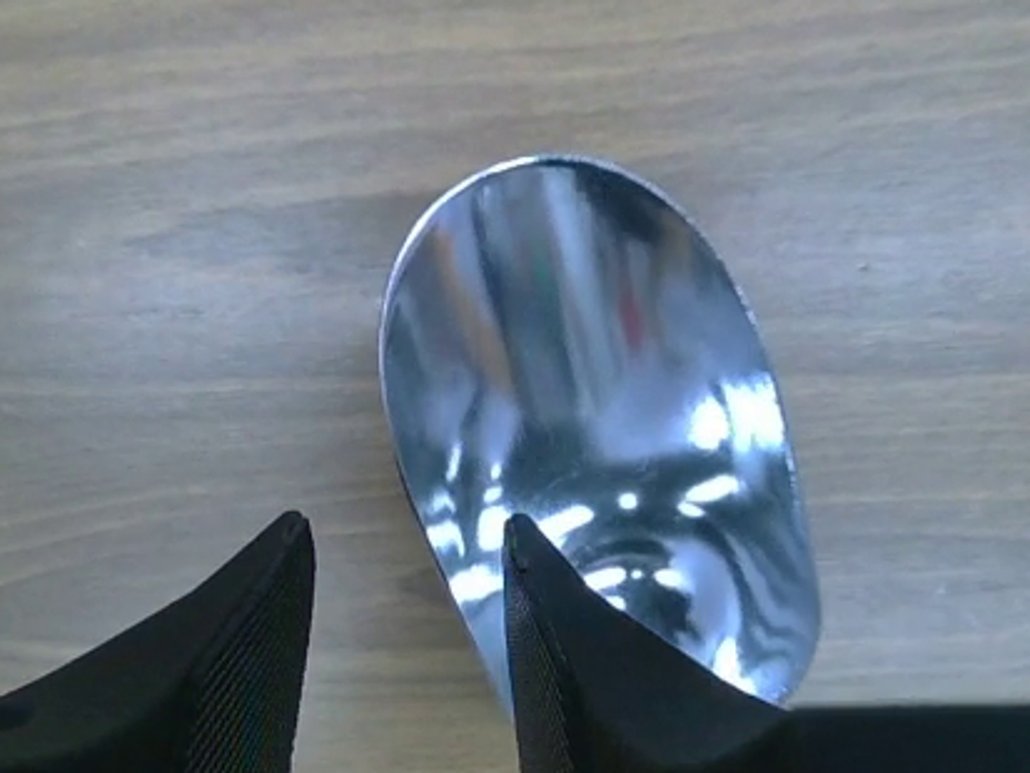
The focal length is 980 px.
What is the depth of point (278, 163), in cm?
19.2
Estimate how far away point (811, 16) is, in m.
0.185
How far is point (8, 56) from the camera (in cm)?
19.1
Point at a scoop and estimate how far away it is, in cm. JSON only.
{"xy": [577, 382], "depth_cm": 17.4}
